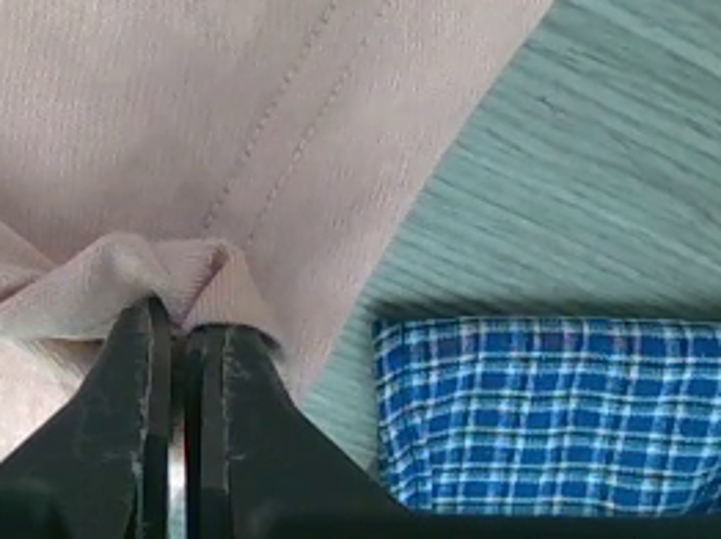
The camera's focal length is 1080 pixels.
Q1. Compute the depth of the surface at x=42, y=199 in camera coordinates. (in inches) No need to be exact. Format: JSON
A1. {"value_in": 6}

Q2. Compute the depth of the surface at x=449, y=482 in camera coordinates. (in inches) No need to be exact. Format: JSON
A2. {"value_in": 8}

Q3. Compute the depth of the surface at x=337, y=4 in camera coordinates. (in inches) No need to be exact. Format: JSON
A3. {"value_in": 6}

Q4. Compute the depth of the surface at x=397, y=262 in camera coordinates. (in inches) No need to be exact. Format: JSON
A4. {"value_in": 7}

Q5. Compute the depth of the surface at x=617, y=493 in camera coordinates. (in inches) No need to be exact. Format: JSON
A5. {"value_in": 8}

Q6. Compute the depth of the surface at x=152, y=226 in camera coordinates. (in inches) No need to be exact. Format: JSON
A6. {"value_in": 7}

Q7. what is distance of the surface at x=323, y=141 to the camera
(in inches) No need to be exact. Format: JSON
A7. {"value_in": 7}

